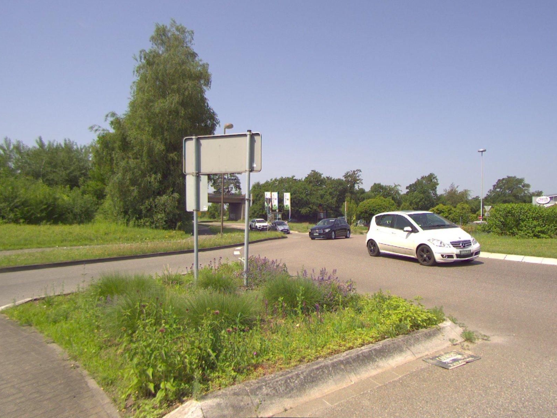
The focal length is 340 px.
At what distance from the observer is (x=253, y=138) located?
22.7ft

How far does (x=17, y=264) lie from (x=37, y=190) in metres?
18.3

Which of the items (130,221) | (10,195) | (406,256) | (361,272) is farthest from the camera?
(130,221)

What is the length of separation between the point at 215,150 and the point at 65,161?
228 ft

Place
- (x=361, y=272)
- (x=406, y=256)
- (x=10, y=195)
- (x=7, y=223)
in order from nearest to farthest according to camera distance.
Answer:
(x=361, y=272) < (x=406, y=256) < (x=7, y=223) < (x=10, y=195)

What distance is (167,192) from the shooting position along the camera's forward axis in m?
30.6

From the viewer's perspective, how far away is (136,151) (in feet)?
102

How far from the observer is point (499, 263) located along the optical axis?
949 centimetres

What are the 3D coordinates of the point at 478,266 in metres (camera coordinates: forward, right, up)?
(9.03, 5.31, -1.47)

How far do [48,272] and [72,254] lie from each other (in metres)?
2.89

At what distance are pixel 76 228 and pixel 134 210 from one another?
805 cm

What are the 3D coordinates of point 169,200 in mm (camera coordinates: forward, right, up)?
(30502, -9696, 745)

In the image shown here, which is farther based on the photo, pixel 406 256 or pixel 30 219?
pixel 30 219

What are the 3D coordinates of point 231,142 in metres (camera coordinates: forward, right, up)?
(7.01, -0.96, 1.30)

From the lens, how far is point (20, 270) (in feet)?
31.1

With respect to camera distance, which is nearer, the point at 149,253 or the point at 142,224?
the point at 149,253

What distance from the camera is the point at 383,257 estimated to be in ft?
36.8

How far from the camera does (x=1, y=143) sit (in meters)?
59.8

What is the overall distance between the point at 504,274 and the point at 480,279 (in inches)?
38.9

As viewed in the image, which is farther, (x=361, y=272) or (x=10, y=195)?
(x=10, y=195)

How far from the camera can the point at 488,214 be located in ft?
60.9

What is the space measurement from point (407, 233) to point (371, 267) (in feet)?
6.66

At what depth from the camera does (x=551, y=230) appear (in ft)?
55.7
